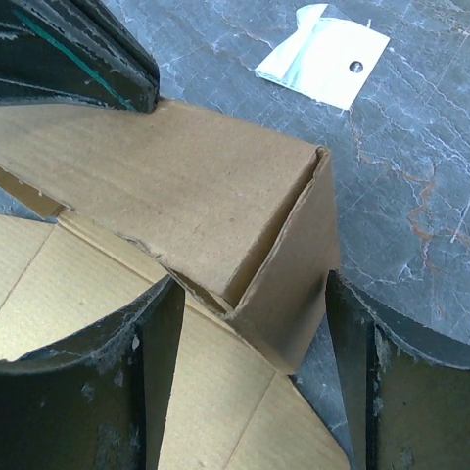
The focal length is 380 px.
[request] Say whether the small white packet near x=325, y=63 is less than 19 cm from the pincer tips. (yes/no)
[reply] Yes
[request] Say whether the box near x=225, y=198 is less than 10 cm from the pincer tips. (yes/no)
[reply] Yes
